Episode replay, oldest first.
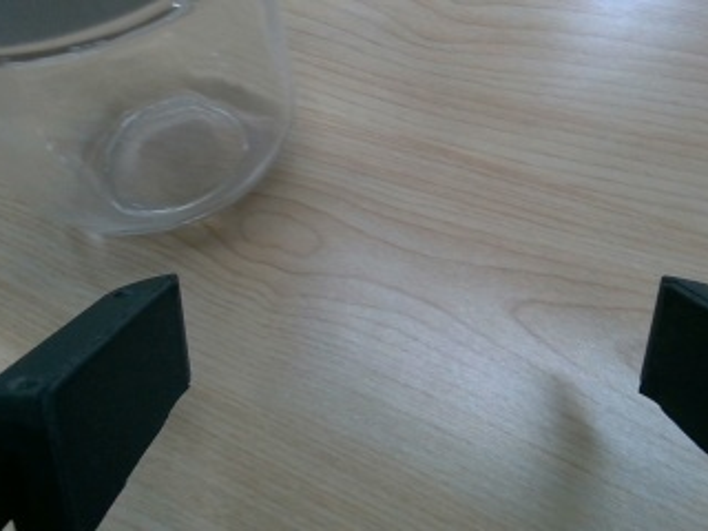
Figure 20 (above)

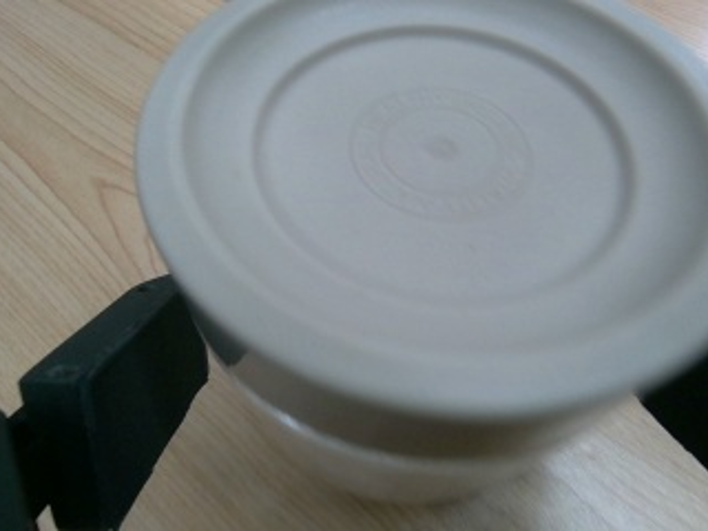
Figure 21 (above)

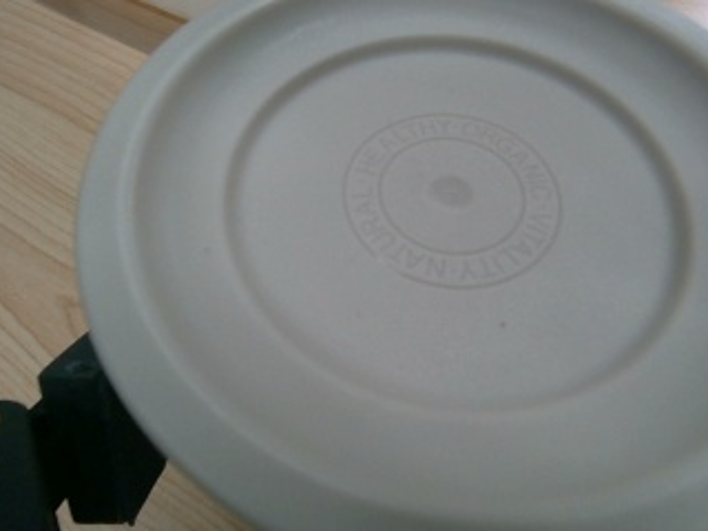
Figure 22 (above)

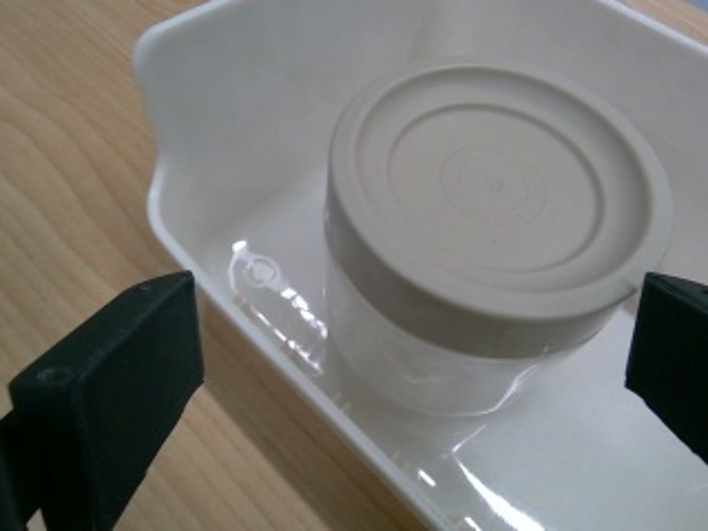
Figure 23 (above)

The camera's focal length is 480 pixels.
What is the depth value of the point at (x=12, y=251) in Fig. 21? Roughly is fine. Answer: 153 millimeters
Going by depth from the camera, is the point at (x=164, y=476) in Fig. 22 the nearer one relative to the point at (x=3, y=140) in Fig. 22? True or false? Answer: true
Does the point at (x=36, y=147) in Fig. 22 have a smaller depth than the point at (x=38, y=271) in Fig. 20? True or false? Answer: false
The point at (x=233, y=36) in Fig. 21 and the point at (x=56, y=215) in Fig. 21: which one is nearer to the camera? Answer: the point at (x=233, y=36) in Fig. 21
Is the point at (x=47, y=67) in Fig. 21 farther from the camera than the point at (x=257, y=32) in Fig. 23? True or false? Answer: true
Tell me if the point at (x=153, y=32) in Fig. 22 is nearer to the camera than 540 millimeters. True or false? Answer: true
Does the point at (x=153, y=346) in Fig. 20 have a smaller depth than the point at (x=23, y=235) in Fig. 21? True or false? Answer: true
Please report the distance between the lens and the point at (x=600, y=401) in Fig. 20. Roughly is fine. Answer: 111 millimeters
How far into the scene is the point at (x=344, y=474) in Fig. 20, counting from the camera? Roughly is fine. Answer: 107 millimeters
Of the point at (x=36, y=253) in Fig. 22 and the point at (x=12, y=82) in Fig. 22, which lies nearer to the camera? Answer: the point at (x=36, y=253) in Fig. 22
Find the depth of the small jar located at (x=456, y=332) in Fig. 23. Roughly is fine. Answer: 99 millimeters
